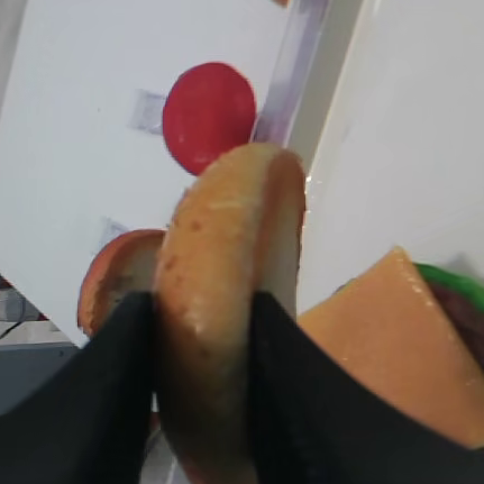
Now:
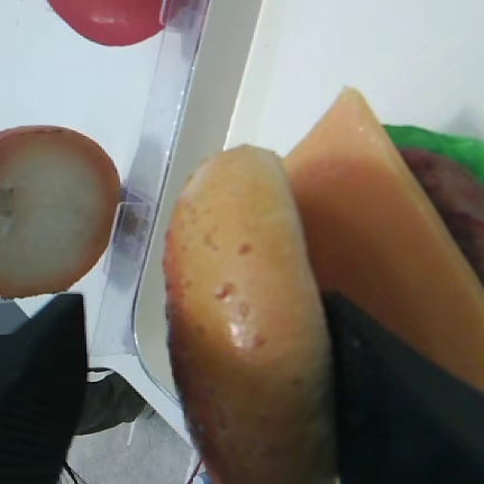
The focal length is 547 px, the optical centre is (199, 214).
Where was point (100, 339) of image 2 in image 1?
hidden
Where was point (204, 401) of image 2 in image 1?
moved
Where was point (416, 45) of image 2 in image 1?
[428, 204]
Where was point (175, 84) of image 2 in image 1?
hidden
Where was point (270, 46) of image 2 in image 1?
[323, 186]
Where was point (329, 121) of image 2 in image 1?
[385, 264]
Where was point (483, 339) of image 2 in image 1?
[481, 401]
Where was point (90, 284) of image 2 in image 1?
hidden
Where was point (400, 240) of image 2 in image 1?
[432, 342]
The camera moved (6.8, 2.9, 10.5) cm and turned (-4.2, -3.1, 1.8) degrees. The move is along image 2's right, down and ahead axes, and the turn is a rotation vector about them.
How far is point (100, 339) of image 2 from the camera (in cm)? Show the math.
Match in image 1: hidden, so can't triangulate
Depth by eye ~ 33.8 cm
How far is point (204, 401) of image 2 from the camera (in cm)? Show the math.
Match in image 1: it moved, so can't triangulate
Depth by eye ~ 10.4 cm
